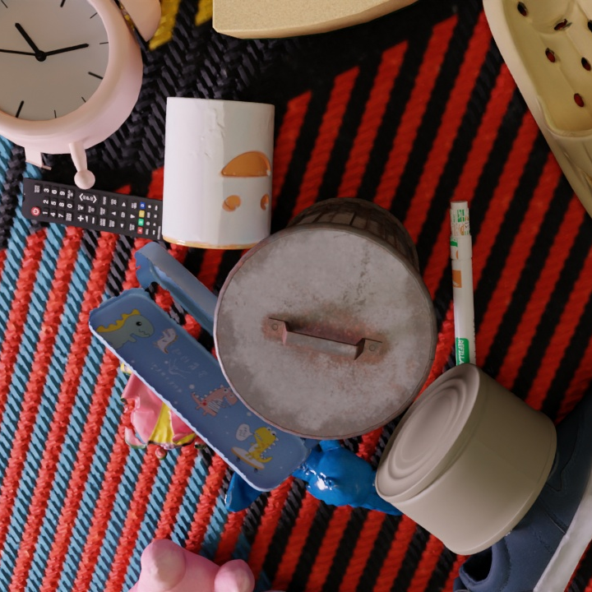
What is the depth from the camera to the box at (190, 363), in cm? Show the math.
Edges: (124, 290), (300, 465)
True span parallel to the image plane ≈ 19.1 cm
Apparent span = √((300 − 124)² + (465 − 290)²) = 248 px
Focal length ≈ 750 px
Distance from the camera = focal length × true span ÷ apparent span = 750 × 19.1 ÷ 248 = 57.8 cm
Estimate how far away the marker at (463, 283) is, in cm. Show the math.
Edges: (459, 201), (465, 363)
True span parallel to the image plane ≈ 13.1 cm
Apparent span = √((465 − 459)² + (363 − 201)²) = 162 px
Distance from the camera = focal length × true span ÷ apparent span = 750 × 13.1 ÷ 162 = 60.6 cm
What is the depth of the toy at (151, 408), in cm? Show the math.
Edges: (120, 363), (204, 447)
True span parallel to the image plane ≈ 10.1 cm
Apparent span = √((204 − 120)² + (447 − 363)²) = 119 px
Distance from the camera = focal length × true span ÷ apparent span = 750 × 10.1 ÷ 119 = 63.7 cm
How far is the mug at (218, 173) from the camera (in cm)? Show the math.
Edges: (217, 99), (217, 248)
True span parallel to the image plane ≈ 11.3 cm
Apparent span = 248 − 99 = 149 px
Distance from the camera = focal length × true span ÷ apparent span = 750 × 11.3 ÷ 149 = 56.9 cm
